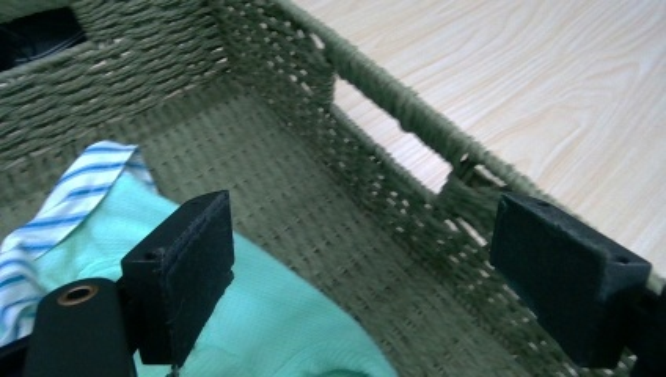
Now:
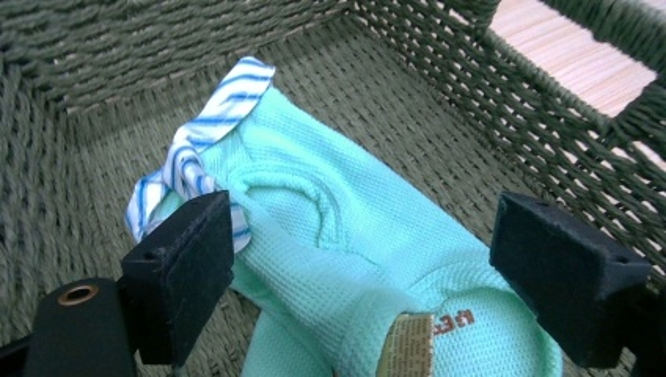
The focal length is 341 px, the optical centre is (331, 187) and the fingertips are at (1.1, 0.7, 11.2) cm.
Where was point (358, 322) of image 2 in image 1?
out of view
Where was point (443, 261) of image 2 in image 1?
[308, 341]
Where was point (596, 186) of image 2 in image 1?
[442, 250]
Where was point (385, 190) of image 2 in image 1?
[250, 271]
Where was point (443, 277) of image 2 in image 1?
[306, 358]
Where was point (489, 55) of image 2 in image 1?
[339, 128]
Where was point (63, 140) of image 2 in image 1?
out of view
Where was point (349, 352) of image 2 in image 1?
out of view
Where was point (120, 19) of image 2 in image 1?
out of view
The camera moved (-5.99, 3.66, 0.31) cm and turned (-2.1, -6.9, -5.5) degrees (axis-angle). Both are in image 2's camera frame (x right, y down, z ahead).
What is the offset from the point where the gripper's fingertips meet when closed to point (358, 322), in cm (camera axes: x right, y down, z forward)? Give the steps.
In image 1: out of view, so can't triangulate
Estimated depth ~ 14.1 cm
Right of the camera = (x - centre x) * depth / focal length = (358 - 331) * 14.1 / 341 = 1.1 cm
Down from the camera = (y - centre y) * depth / focal length = (322 - 187) * 14.1 / 341 = 5.6 cm
From the fingertips = (right, down, depth) - fingertips = (1.1, 5.6, 14.1) - (1.1, 0.7, 11.2) = (0.0, 4.9, 2.9) cm
If I closed now, would that point be between the fingertips? no
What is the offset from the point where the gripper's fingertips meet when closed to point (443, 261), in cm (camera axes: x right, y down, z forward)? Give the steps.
In image 1: (308, 341)
Lens distortion: small
With the camera's turn undone = (308, 341) rotated by (2.1, 6.9, 5.5) degrees = (335, 325)
Disparity in x = 335 - 443 = -108 px
Pixels from centre = 335 - 331 = 4 px
Depth = (focal length * move right - pixels from centre * move ahead) / disparity = (341 * (-5.99) - 4 * 0.31) / (-108) = (-2042.59 - 1.24) / (-108) = -2043.83 / (-108) = 18.9 cm
Right of the camera = (x - centre x) * depth / focal length = (443 - 331) * 18.9 / 341 = 6.2 cm
Down from the camera = (y - centre y) * depth / focal length = (261 - 187) * 18.9 / 341 = 4.1 cm
From the fingertips = (right, down, depth) - fingertips = (6.2, 4.1, 18.9) - (1.1, 0.7, 11.2) = (5.1, 3.4, 7.7) cm
If I closed now, would that point be between the fingertips? no
